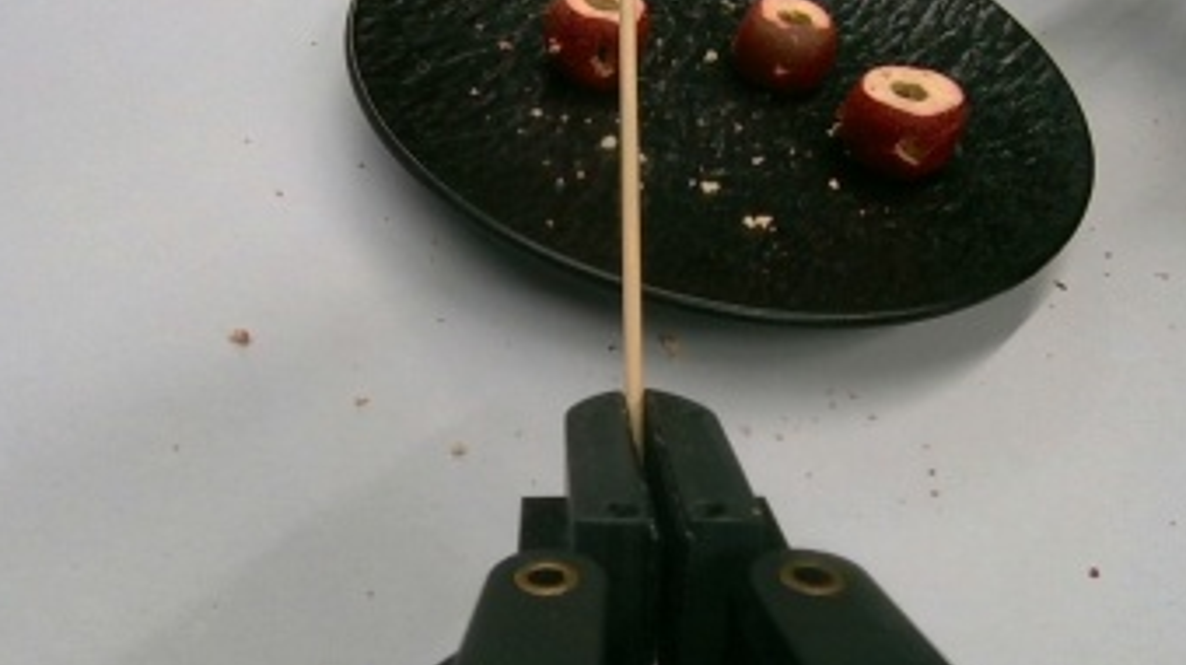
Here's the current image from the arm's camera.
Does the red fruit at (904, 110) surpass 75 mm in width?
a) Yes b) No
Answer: b
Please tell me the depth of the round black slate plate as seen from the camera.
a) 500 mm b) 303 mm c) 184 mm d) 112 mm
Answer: c
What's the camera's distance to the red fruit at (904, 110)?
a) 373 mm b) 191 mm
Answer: b
